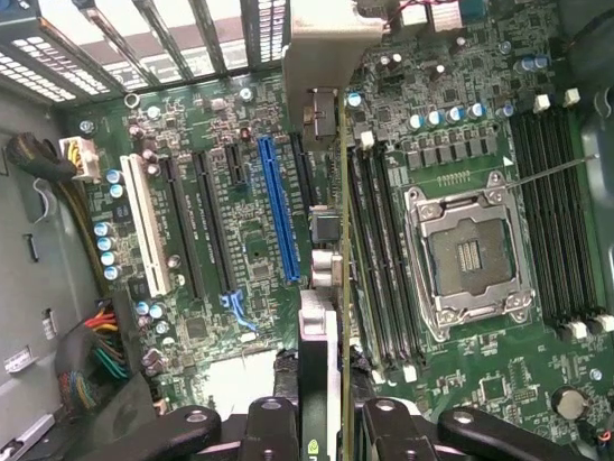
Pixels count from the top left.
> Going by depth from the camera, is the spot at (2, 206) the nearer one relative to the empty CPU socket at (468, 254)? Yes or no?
yes
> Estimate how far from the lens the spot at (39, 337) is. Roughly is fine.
20 cm
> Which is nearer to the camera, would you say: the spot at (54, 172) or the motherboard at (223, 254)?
the spot at (54, 172)
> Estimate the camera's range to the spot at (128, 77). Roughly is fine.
25 cm
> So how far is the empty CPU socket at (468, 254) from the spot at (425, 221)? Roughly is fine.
4 cm
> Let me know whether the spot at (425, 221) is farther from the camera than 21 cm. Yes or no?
yes
